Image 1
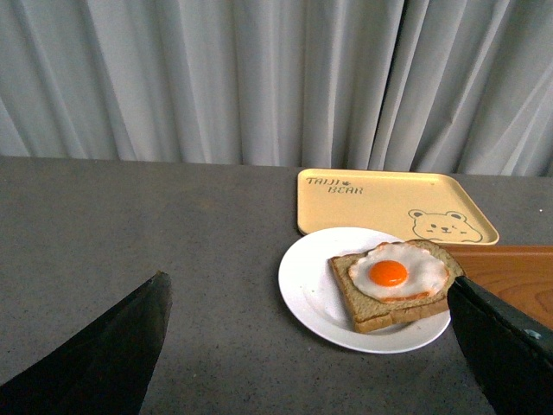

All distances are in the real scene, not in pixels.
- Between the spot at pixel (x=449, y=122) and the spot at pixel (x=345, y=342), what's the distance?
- roughly 52.3 cm
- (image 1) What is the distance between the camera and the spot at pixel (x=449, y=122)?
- roughly 66.5 cm
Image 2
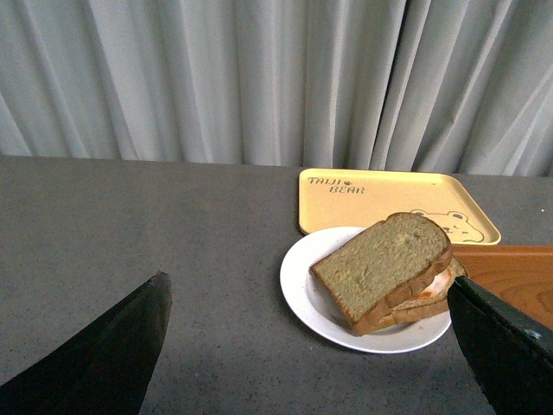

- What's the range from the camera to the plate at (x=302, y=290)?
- roughly 40.5 cm
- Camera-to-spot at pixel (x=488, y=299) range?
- roughly 8.5 cm
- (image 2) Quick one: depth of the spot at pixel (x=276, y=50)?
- roughly 62.7 cm
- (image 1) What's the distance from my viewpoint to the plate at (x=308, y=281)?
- roughly 42.3 cm
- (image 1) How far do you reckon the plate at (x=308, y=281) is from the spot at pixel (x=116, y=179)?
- roughly 48.7 cm
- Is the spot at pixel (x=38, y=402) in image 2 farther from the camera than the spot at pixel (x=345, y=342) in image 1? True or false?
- false
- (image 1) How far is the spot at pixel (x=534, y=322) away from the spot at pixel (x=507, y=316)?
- roughly 0.5 cm
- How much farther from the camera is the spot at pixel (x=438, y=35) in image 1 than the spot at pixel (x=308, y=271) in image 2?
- 13.0 cm
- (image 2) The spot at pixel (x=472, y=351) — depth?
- roughly 8.8 cm
